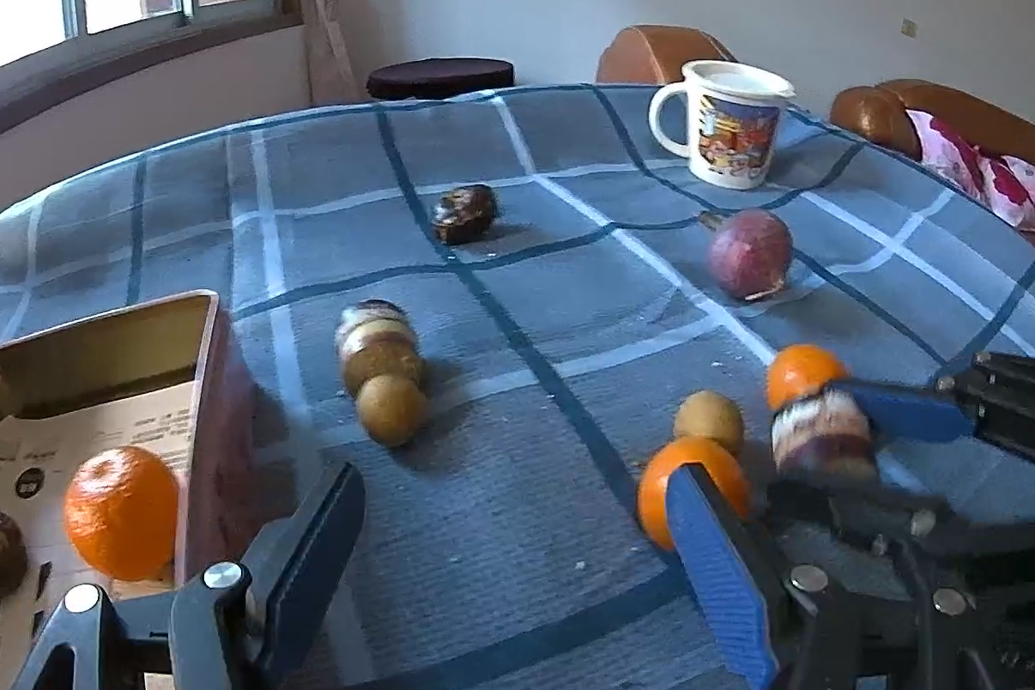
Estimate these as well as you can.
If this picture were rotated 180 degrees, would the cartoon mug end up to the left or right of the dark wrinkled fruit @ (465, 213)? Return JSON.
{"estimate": "left"}
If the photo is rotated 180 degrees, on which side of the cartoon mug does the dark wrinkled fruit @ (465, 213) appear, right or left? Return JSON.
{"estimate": "right"}
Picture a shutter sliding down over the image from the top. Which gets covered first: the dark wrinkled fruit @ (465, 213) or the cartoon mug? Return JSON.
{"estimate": "the cartoon mug"}
